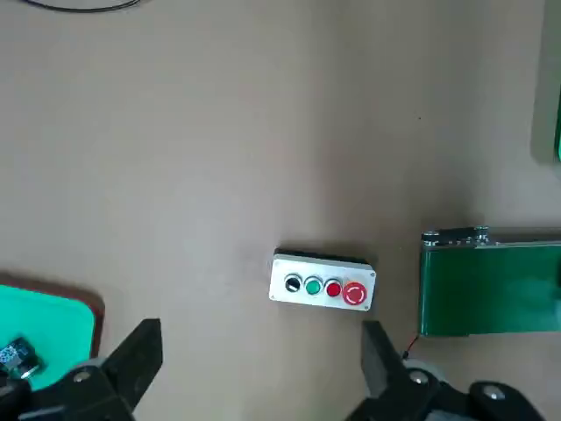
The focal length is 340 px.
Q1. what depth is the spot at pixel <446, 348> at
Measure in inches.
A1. 25.6

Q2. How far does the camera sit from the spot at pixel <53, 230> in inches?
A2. 23.9

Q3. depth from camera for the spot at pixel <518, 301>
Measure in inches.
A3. 22.4

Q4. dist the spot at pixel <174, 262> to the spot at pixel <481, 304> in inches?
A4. 21.2

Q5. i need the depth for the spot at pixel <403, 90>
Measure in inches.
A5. 22.6

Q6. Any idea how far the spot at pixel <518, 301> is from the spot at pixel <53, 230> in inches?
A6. 32.3

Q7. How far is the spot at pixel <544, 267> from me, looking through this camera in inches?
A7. 22.1

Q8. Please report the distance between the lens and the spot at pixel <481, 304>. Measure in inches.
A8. 22.4

